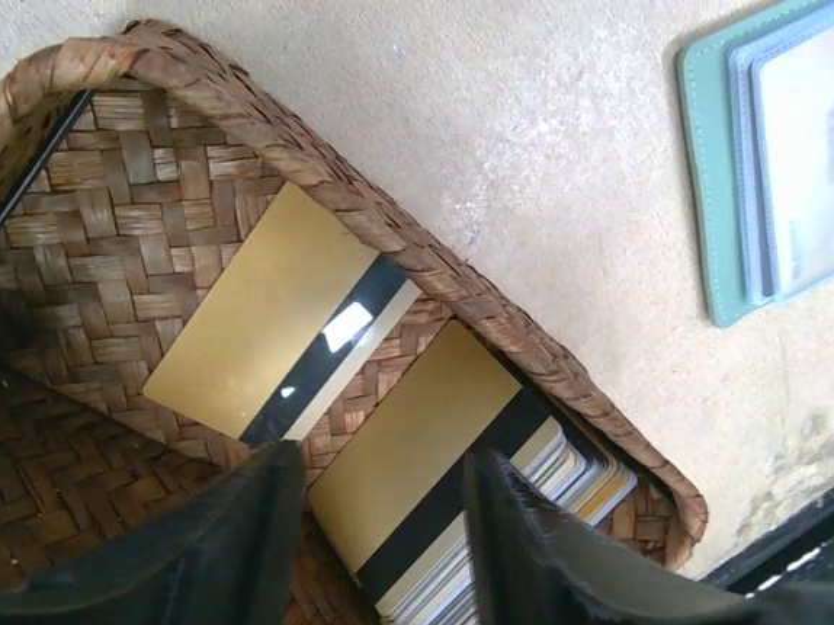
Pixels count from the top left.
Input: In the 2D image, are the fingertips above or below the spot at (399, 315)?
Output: below
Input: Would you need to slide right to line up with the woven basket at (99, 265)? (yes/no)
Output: no
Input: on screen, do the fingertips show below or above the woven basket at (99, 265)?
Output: below
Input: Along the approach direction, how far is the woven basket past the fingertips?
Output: 54 mm
